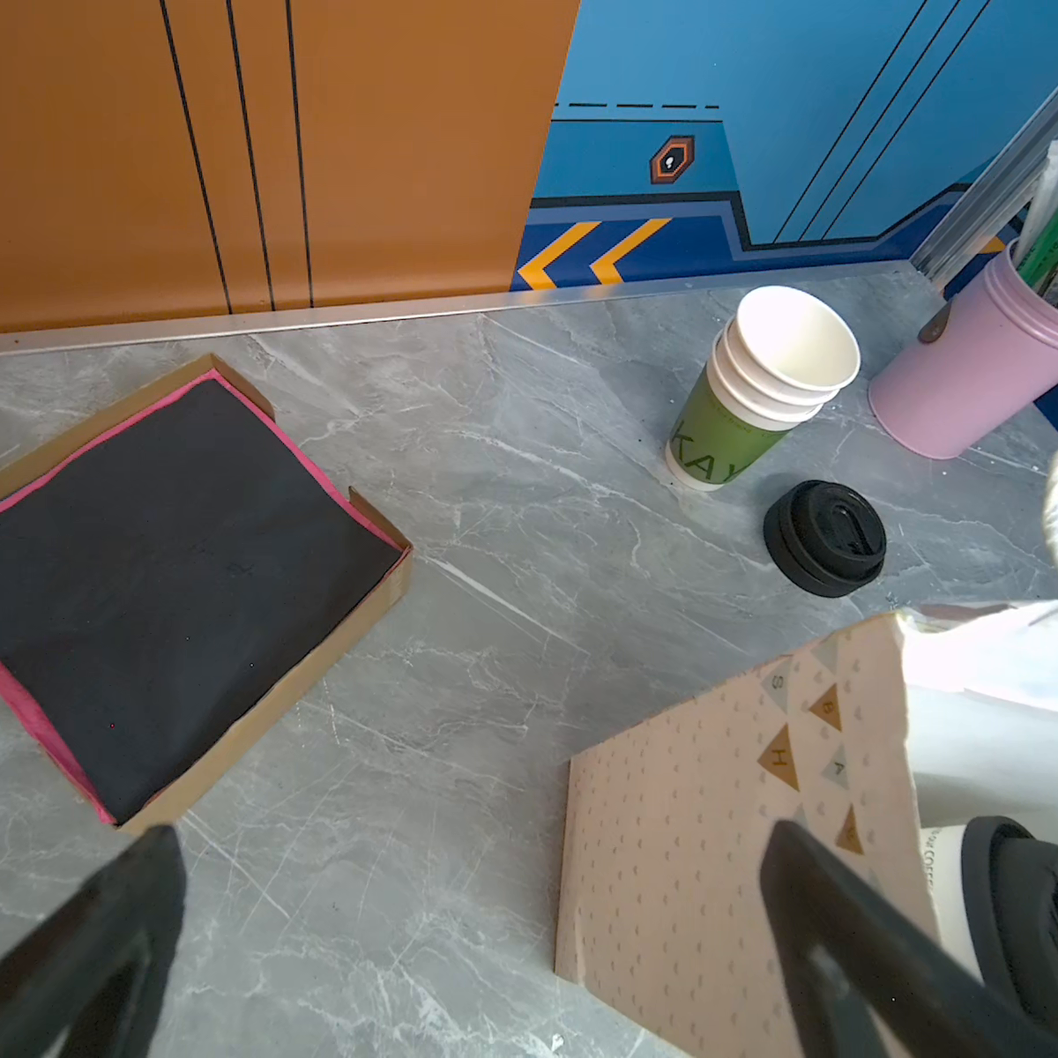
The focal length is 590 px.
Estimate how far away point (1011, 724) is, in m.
0.23
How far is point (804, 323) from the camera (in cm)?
42.5
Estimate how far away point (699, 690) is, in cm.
42.6
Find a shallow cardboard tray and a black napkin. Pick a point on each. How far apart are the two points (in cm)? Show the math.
Shallow cardboard tray: pixel (282, 702), depth: about 34.8 cm
Black napkin: pixel (163, 578), depth: about 35.5 cm
Difference in the image plane: about 9.9 cm
Depth difference = 35.5 - 34.8 = 0.7 cm
Total distance = sqrt(difference in the image plane^2 + depth difference^2) = sqrt(9.9^2 + 0.7^2) = 9.9 cm
